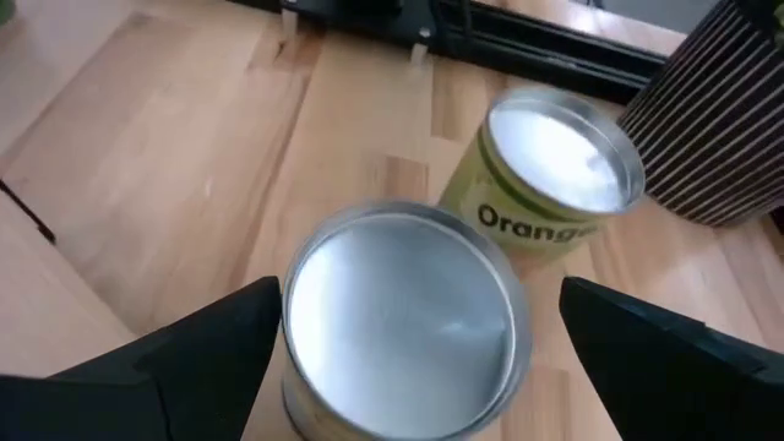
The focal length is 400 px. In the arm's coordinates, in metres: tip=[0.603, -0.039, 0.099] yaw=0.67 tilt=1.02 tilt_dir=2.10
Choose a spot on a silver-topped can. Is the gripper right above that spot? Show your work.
Silver-topped can: pixel (398, 325)
Spot straight below the gripper: (425, 293)
Gap right in the image ~ -0.007 m
Gap up in the image ~ -0.009 m
Image right, in the arm's axes = (cos(yaw), sin(yaw)) = (cos(0.67), sin(0.67)) = (0.784, 0.621)
Image up, in the arm's axes = (-sin(yaw), cos(yaw)) = (-0.621, 0.784)
Move = gap right * image right + gap up * image up = -0.007 * (0.784, 0.621) + (-0.009) * (-0.621, 0.784) = (0.000, -0.011) m
New position = tip + move = (0.603, -0.039) + (0.000, -0.011) = (0.603, -0.050) m
Length of the move = sqrt(0.000**2 + (-0.011)**2) = 0.011 m
Lined up (within 0.02 m)? 0.011 < 0.02, so yes
